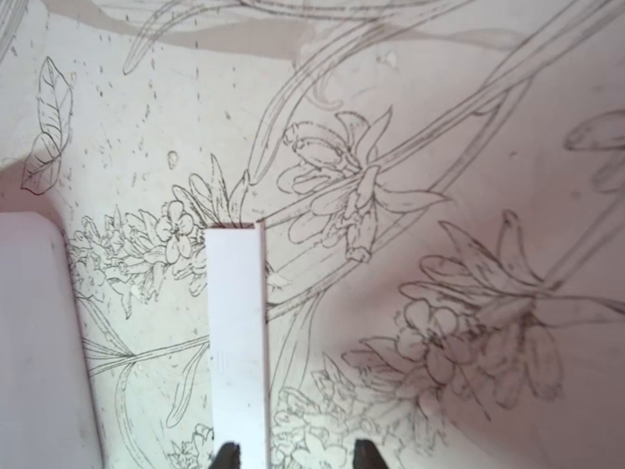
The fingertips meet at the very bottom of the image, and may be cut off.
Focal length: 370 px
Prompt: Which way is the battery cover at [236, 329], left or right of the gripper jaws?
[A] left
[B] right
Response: A

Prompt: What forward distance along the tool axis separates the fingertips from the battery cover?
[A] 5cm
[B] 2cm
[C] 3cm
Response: A

